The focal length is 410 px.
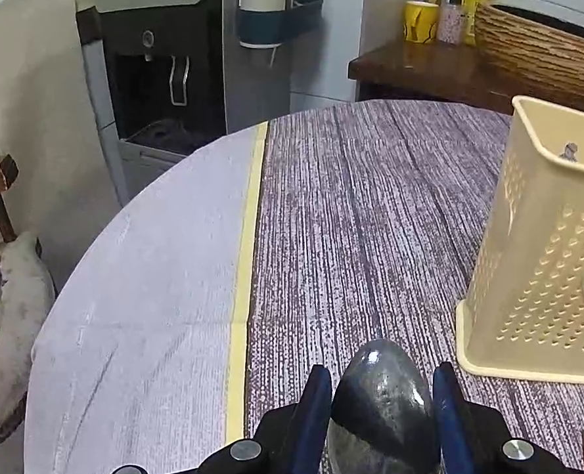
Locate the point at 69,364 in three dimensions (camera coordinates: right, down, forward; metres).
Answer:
(-0.160, 0.082, 0.242)

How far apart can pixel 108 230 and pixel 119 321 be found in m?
0.11

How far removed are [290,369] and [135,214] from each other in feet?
0.72

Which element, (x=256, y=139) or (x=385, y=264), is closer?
(x=385, y=264)

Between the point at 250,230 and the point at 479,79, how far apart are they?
1.942ft

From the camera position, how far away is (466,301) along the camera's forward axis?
0.818 ft

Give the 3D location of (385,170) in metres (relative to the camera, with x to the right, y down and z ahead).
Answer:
(0.094, -0.069, 0.401)

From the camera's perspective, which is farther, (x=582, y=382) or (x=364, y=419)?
(x=582, y=382)

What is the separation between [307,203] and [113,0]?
2.091ft

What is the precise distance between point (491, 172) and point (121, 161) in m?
0.82

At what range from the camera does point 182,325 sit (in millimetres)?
264

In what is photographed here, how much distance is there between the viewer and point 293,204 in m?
0.36

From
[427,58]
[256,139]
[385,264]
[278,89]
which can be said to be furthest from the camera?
[278,89]

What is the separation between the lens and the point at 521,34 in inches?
22.55

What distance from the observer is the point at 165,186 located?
1.301 ft

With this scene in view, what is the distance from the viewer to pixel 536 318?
0.18m

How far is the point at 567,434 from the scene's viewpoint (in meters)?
0.18

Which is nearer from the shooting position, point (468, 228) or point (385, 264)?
point (385, 264)

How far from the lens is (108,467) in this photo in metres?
0.19

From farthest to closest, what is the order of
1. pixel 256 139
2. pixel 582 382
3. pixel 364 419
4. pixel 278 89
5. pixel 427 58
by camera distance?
pixel 278 89
pixel 427 58
pixel 256 139
pixel 582 382
pixel 364 419

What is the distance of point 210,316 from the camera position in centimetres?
26.9

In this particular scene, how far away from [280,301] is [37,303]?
14.28 inches

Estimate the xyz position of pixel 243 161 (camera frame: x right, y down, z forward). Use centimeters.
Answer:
(-5.3, -7.9, 42.2)
